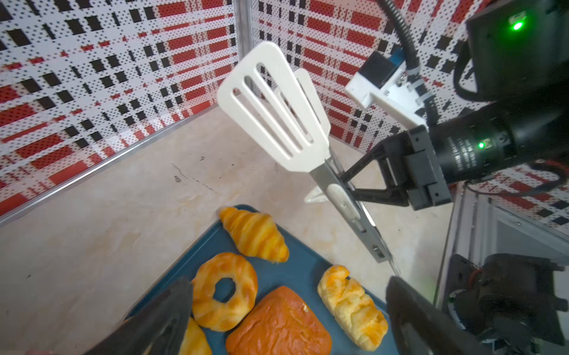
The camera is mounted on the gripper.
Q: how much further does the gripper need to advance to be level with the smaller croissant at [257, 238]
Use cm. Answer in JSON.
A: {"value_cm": 20.2}
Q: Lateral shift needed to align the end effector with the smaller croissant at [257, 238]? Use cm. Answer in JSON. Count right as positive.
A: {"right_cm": -5.0}
